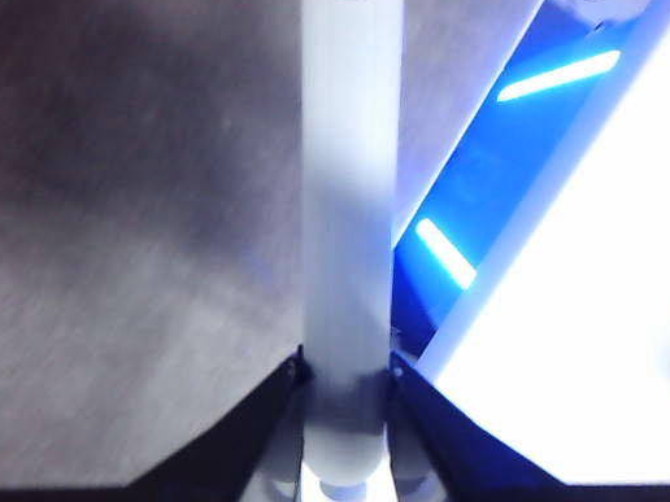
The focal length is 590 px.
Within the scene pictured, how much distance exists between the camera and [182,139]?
18.4 centimetres

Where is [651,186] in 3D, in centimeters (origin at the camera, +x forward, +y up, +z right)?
(20.7, 2.3, 11.2)

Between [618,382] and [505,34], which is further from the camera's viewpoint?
[618,382]

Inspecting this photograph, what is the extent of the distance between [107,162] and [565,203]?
0.500 ft

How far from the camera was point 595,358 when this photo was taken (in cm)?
22.2

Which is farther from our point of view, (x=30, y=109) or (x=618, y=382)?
(x=618, y=382)

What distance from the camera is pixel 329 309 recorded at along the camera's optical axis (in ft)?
0.363

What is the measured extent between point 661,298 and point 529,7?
0.384 feet

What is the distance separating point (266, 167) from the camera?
0.619ft

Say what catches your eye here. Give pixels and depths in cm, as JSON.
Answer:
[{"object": "grey handle", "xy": [343, 201], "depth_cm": 10.5}]

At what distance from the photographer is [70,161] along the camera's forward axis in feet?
0.594

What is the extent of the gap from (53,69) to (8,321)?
0.080 meters

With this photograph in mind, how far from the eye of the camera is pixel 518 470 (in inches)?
3.21

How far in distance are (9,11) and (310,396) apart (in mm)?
141

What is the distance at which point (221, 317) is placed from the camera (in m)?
0.198

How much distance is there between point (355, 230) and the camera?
10.7 centimetres

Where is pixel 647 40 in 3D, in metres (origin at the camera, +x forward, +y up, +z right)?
(0.199, 0.071, 0.106)

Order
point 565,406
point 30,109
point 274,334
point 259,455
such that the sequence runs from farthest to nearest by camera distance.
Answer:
point 565,406, point 274,334, point 30,109, point 259,455
